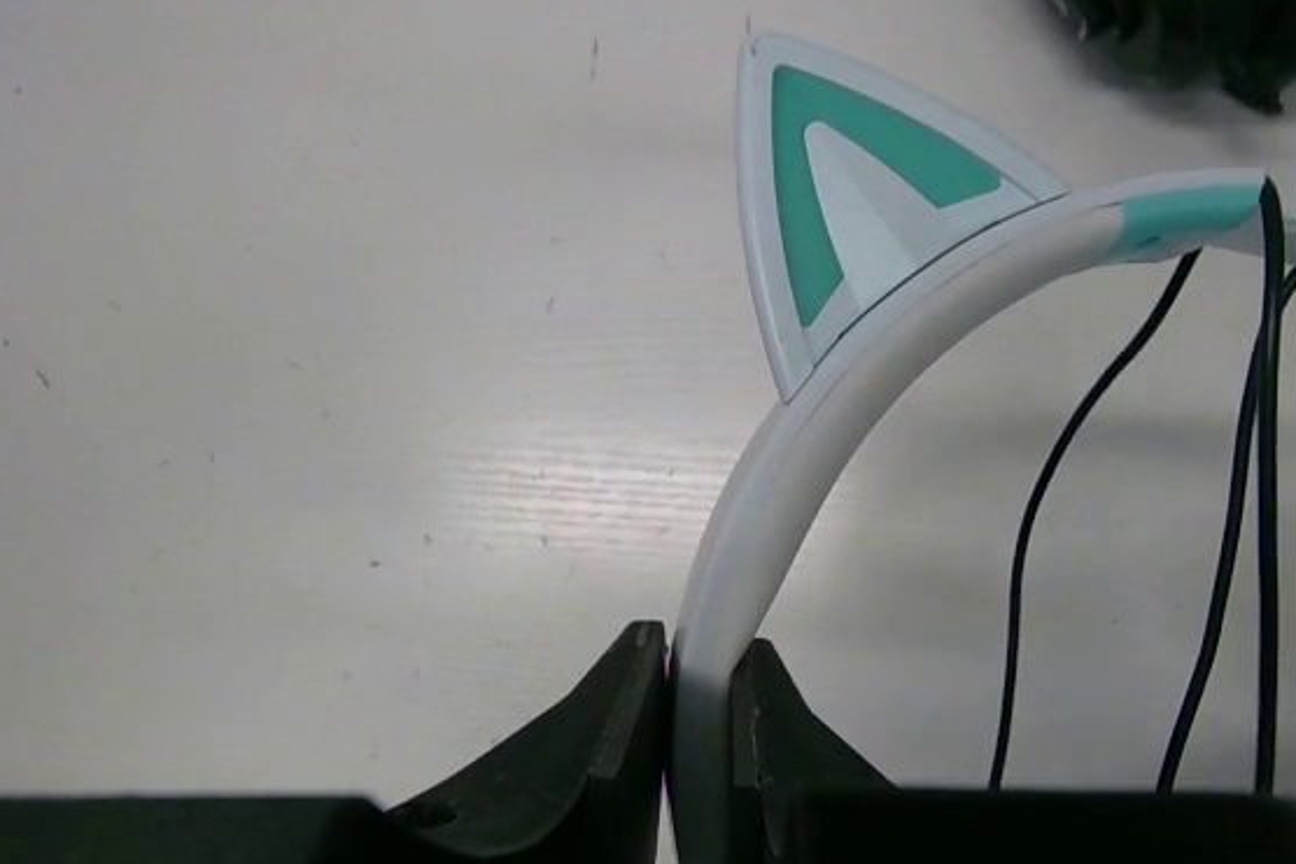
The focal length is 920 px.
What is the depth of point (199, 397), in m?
0.397
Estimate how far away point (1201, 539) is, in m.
0.337
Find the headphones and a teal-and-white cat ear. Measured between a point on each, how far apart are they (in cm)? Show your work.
Headphones: at (900, 224), depth ≈ 13.0 cm
Teal-and-white cat ear: at (863, 175), depth ≈ 13.0 cm
Gap in the image plane ≈ 0.9 cm
Depth gap = 13.0 − 13.0 = 0.0 cm
Distance = √(gap in the image plane² + depth gap²) = √(0.9² + 0.0²) = 0.9 cm
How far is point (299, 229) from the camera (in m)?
0.392
